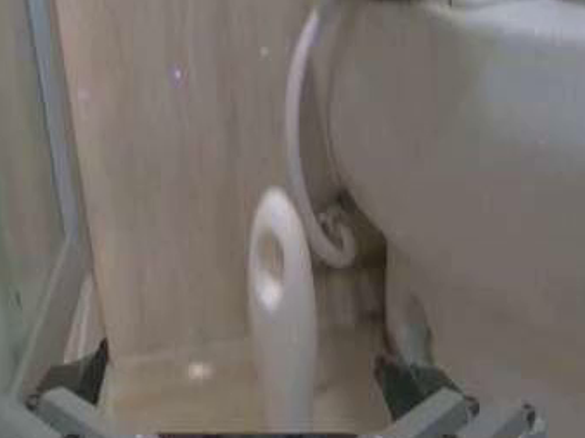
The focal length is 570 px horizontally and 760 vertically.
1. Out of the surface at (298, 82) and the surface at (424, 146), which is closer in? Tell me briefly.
Going with the surface at (424, 146).
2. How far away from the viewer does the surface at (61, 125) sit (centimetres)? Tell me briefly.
It's 68.4 centimeters away.
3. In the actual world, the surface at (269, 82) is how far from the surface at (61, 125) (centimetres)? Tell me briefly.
It's about 27.5 centimeters.
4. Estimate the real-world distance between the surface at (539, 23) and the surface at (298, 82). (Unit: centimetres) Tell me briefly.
29.7 centimeters or so.
